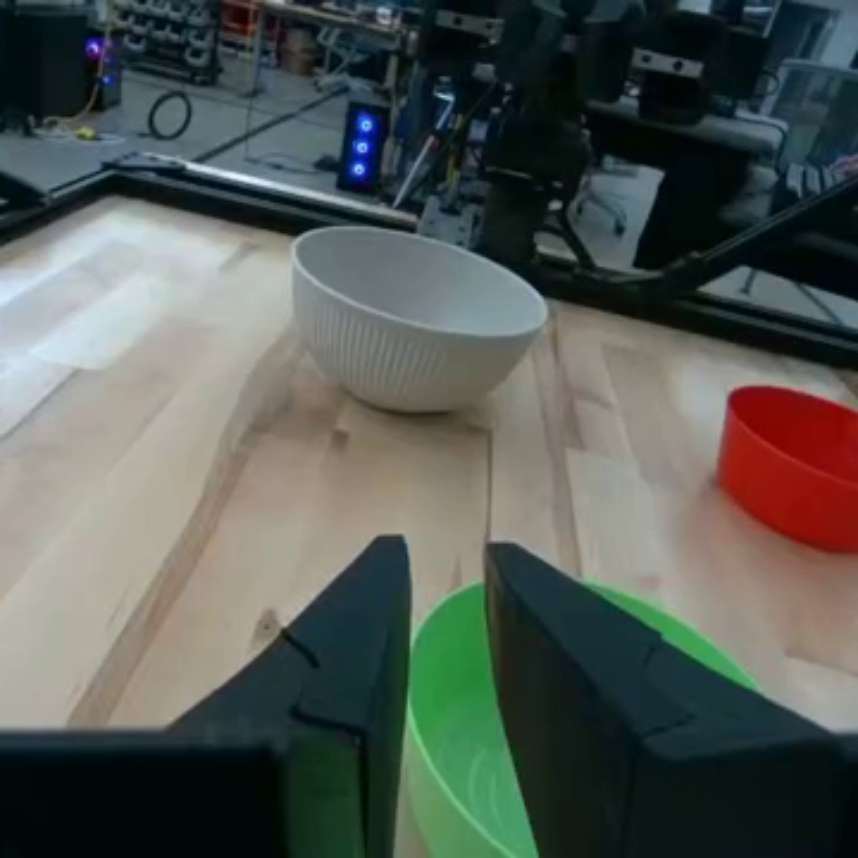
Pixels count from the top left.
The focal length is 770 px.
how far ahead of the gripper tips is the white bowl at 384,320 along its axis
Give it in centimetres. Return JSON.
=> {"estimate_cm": 27.7}
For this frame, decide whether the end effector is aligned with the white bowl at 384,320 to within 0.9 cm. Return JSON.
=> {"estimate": false}
